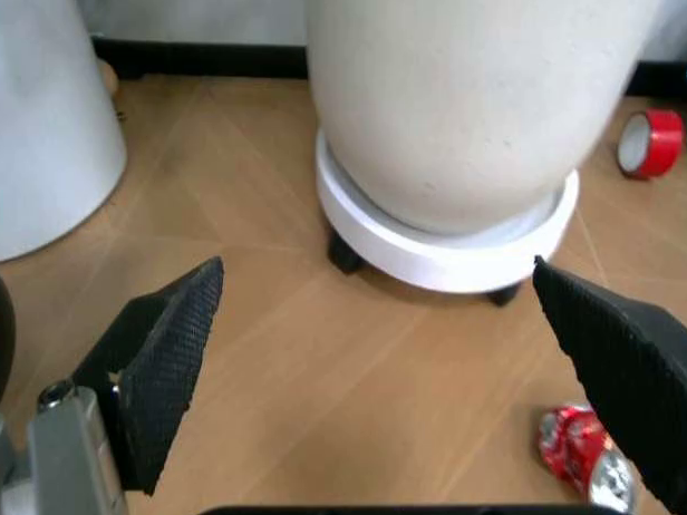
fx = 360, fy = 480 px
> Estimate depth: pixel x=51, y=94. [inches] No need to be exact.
~19 inches
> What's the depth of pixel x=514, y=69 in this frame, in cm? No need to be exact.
~30 centimetres
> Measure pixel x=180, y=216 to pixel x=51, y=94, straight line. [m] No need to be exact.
~0.21 metres
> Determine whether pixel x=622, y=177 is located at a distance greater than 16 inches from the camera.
yes
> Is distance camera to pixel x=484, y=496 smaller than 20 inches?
yes
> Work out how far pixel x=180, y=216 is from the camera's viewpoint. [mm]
~605 millimetres
